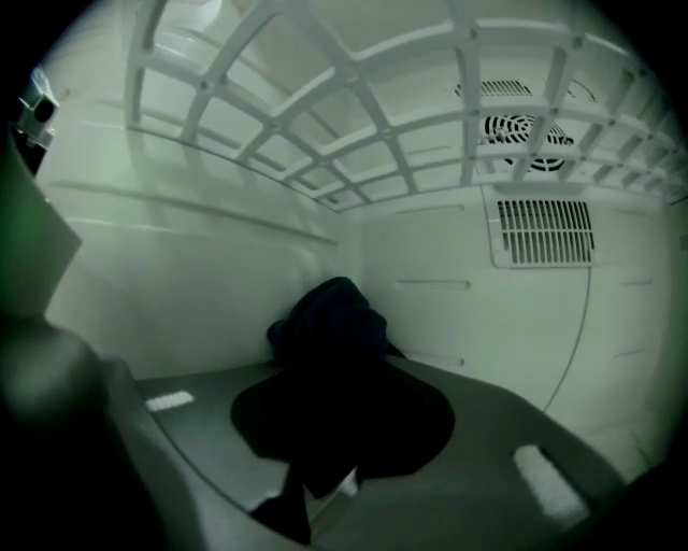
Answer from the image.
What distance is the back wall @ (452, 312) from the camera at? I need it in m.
0.108 meters.

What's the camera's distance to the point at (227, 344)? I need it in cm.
6.3 centimeters.

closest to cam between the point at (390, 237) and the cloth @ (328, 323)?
The cloth @ (328, 323).

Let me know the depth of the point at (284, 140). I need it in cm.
9.0 centimeters.

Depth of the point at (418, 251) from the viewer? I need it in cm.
12.4 centimeters.

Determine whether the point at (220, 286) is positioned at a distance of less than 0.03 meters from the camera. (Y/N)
N.

